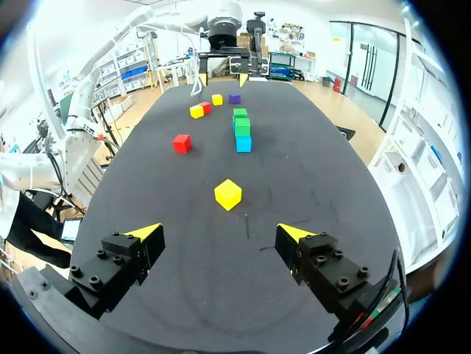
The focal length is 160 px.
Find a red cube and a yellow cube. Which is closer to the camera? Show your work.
Red cube: pixel (182, 143), depth: about 32.0 cm
Yellow cube: pixel (228, 193), depth: about 22.4 cm
Compare the depths: 22.4 < 32.0
Answer: yellow cube
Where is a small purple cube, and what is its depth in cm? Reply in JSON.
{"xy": [234, 99], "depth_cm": 49.8}
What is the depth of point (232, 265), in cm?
18.0
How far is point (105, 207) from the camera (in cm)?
24.7
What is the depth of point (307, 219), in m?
0.215
